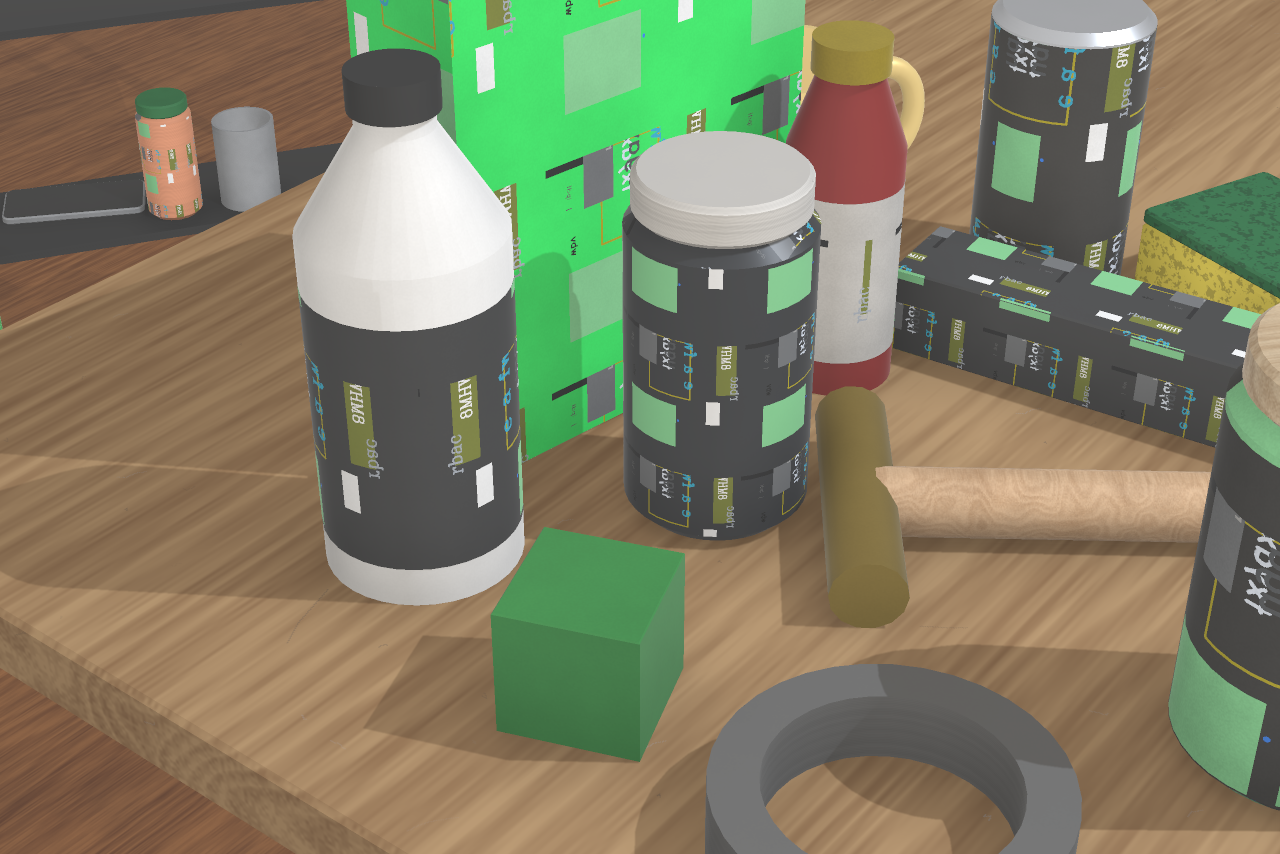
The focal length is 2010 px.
1. Estimate how far from the lens pixel (608, 37) is.
Approx. 0.693 m.
2. the depth at pixel (614, 100)?
Approx. 0.707 m.
3. How far does pixel (390, 487) lie from the point of view of this shot?
Approx. 0.655 m.
4. Compute the depth of the jar at (719, 332) in camera coordinates.
Approx. 0.659 m.
5. If I drew a straight line from pixel (614, 100) to the hammer at (966, 506), how long would it be?
Approx. 0.188 m.
6. I want to know how far the hammer at (966, 506) is from the camera.
Approx. 0.696 m.
